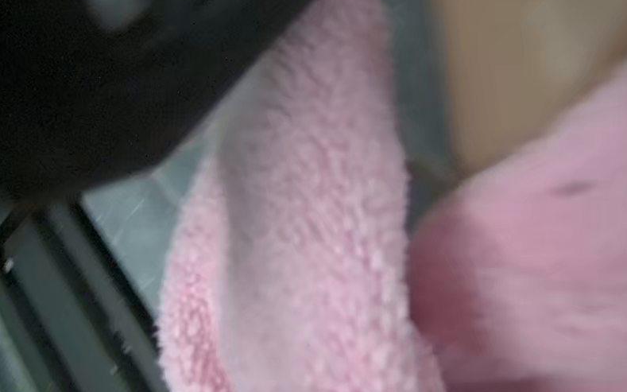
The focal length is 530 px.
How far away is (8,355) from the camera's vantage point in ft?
0.819

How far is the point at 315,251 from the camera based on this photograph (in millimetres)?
67

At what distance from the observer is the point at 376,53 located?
7.5cm

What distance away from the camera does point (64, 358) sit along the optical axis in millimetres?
239

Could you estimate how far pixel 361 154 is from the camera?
7.0 centimetres

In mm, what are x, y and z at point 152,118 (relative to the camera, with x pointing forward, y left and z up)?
(60, 18, 8)

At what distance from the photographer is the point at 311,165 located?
0.229ft

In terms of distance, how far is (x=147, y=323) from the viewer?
227mm

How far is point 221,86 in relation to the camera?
0.203ft

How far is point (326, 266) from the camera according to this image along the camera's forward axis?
0.066 meters
